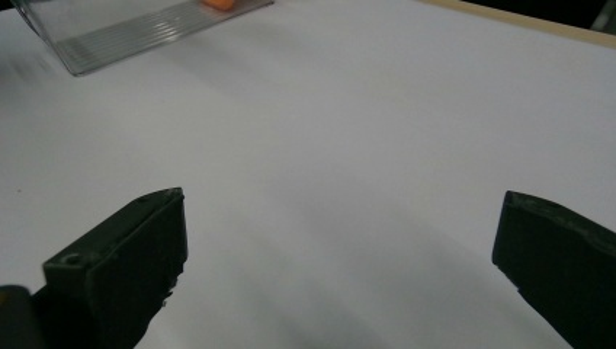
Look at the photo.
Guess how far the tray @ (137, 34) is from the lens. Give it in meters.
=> around 0.357 m
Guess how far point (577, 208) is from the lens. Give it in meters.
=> around 0.173 m
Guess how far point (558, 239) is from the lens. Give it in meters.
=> around 0.069 m
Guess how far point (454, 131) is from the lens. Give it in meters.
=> around 0.223 m
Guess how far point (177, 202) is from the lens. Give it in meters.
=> around 0.083 m
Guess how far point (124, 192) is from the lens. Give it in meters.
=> around 0.199 m
